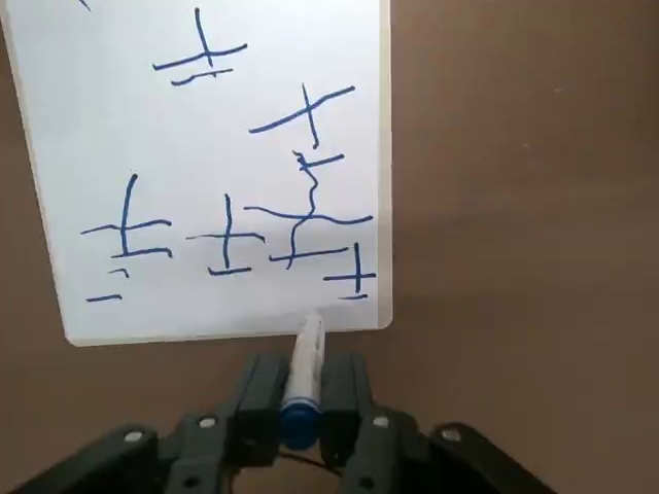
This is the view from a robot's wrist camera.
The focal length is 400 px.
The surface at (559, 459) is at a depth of 0.32 m.
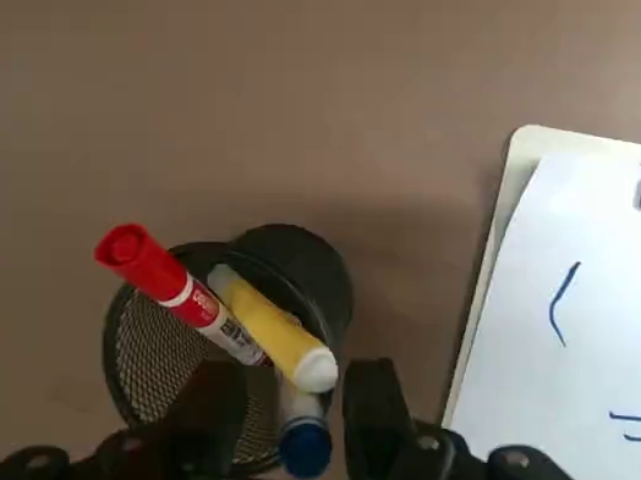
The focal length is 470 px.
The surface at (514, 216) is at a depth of 0.24 m.
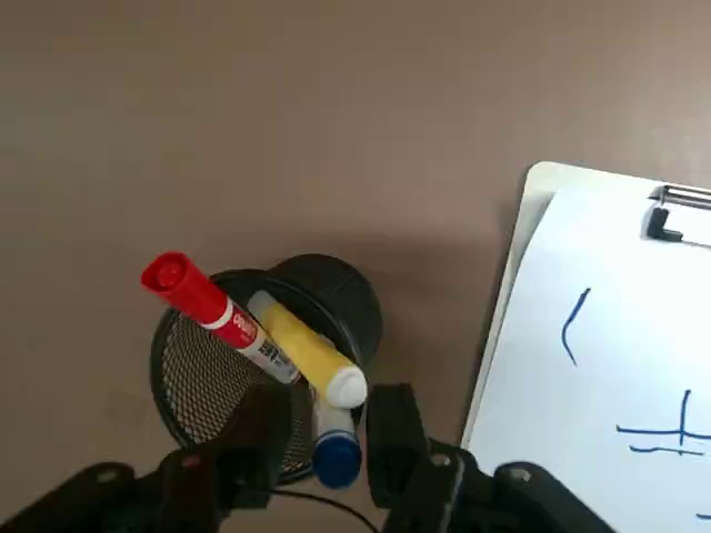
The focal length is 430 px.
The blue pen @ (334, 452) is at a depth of 0.13 m.
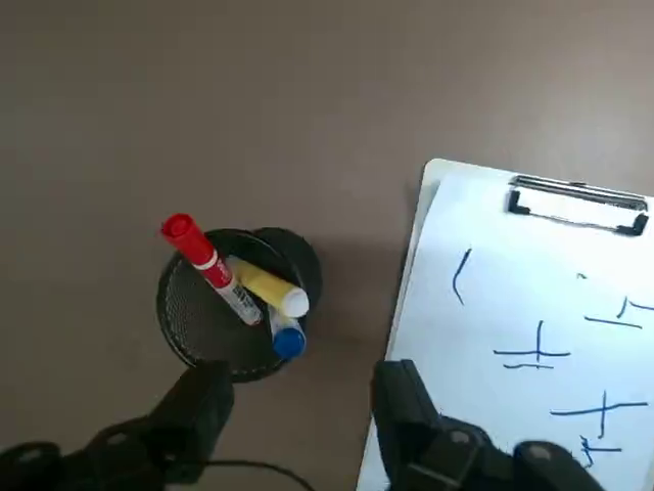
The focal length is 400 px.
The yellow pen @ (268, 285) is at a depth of 0.22 m.
